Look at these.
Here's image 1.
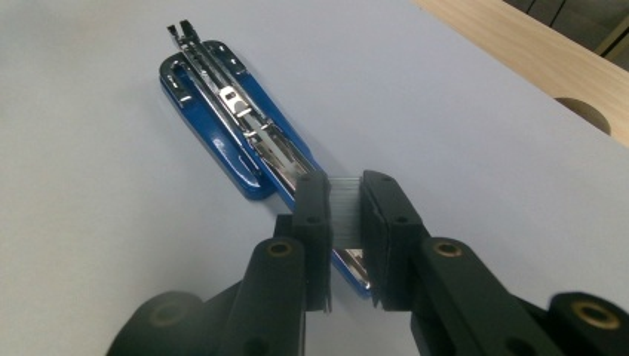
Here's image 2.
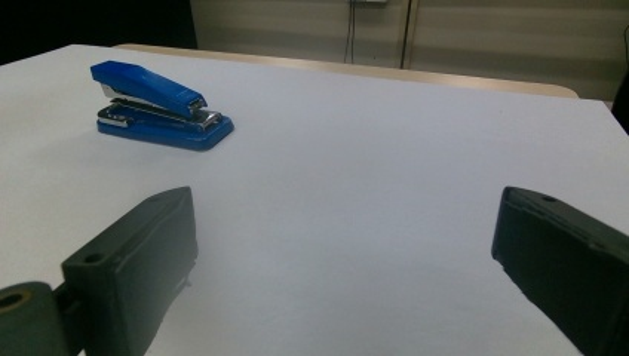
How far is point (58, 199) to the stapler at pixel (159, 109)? 108 millimeters
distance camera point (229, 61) 470 millimeters
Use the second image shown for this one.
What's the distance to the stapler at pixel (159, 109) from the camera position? 292 millimeters
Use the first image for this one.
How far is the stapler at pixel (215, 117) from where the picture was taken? 207 millimeters
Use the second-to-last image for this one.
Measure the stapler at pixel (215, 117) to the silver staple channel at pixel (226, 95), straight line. 18 millimeters
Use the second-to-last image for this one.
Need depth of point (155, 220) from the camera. 191 millimeters
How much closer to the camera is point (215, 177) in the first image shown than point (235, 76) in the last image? 217 millimeters
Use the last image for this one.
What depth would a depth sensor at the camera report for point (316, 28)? 1430 millimeters
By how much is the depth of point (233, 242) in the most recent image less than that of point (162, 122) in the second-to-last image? 31 millimeters
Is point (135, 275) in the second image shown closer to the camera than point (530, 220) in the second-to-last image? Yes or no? yes
